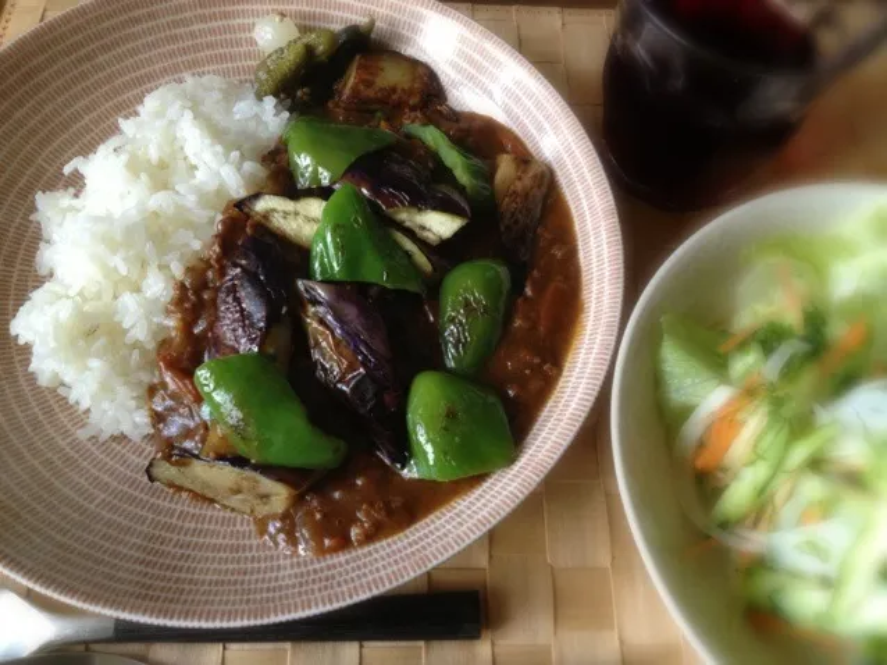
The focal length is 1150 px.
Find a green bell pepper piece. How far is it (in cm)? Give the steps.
Position in the image: (264, 413)
Opposite edges: (203, 363), (332, 468)
Apparent span = √((332 - 203)² + (468 - 363)²) = 166 px
Real span ≈ 5.4 cm
Depth = focal length × real span / apparent span = 1150 × 5.4 / 166 = 37.4 cm
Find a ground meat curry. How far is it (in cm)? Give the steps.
Position in the image: (364, 315)
Opposite edges: (260, 532), (469, 114)
Apparent span = √((469 - 260)² + (532 - 114)²) = 467 px
Real span ≈ 16.3 cm
Depth = focal length × real span / apparent span = 1150 × 16.3 / 467 = 40.1 cm
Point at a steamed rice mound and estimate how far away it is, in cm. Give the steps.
Position in the image: (136, 241)
Opposite edges: (59, 391), (220, 79)
Apparent span = √((220 - 59)² + (391 - 79)²) = 351 px
Real span ≈ 13.1 cm
Depth = focal length × real span / apparent span = 1150 × 13.1 / 351 = 42.9 cm
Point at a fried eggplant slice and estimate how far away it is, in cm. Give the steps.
Position in the image: (307, 223)
Opposite edges: (238, 202), (431, 259)
Apparent span = √((431 - 238)² + (259 - 202)²) = 201 px
Real span ≈ 7.2 cm
Depth = focal length × real span / apparent span = 1150 × 7.2 / 201 = 41.2 cm
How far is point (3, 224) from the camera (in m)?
0.438
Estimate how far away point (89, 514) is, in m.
0.391
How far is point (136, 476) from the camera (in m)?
0.400
